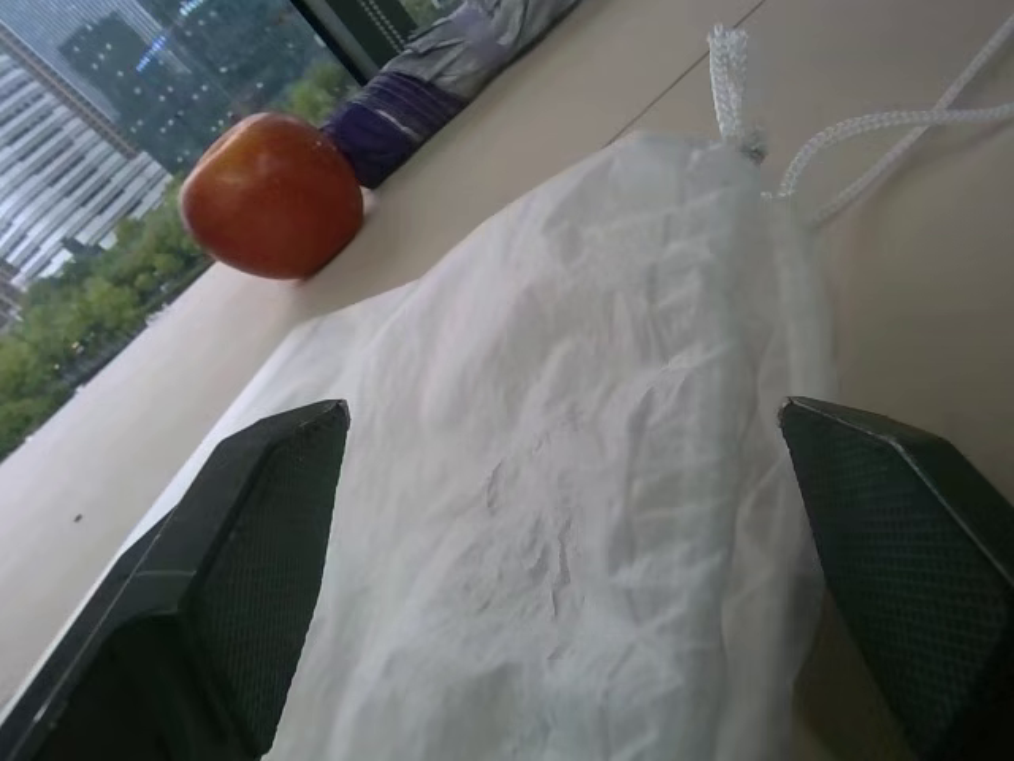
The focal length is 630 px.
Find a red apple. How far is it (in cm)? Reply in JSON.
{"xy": [270, 198], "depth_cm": 31.7}
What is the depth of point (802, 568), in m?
0.087
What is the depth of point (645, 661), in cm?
7.6
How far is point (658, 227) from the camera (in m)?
0.125
